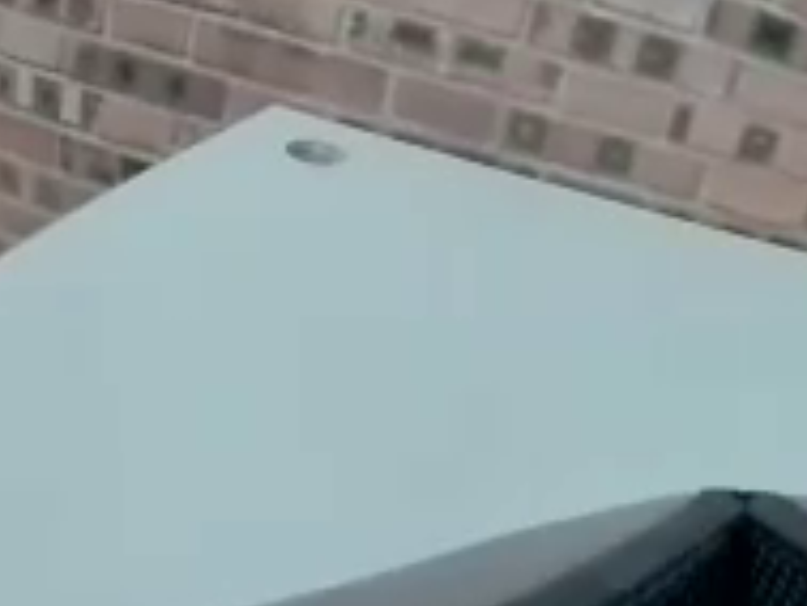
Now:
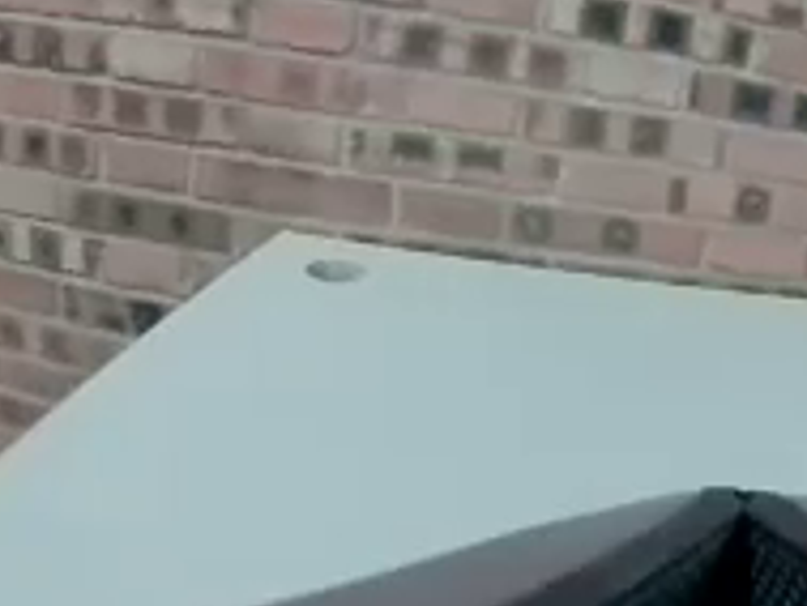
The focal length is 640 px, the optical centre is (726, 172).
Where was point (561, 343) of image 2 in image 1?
[527, 258]
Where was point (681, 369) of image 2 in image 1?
[645, 304]
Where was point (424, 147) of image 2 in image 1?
[425, 38]
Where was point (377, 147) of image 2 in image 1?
[378, 32]
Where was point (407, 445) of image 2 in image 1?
[336, 341]
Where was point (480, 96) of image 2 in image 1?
out of view
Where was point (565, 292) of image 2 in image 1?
[547, 206]
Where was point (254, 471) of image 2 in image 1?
[174, 345]
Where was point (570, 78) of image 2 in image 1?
out of view
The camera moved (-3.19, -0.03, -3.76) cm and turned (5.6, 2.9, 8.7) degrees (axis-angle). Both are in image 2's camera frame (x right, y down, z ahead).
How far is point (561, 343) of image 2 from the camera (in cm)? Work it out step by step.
Match in image 1: (527, 258)
Lens distortion: small
Without the rotation = (527, 258) rotated by (-5.6, -2.9, -8.7) degrees = (507, 358)
Disparity in x = 507 - 561 = -54 px
Pixels from centre = 507 - 726 = -219 px
Depth = (focal length * move right - pixels from centre * move ahead) / disparity = (640 * (-3.19) - (-219) * (-3.76)) / (-54) = (-2041.6 - 823.44) / (-54) = -2865.04 / (-54) = 53.1 cm
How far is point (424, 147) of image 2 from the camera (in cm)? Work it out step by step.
Match in image 1: (425, 38)
Lens distortion: too large to triangulate
Depth ≈ 65.7 cm
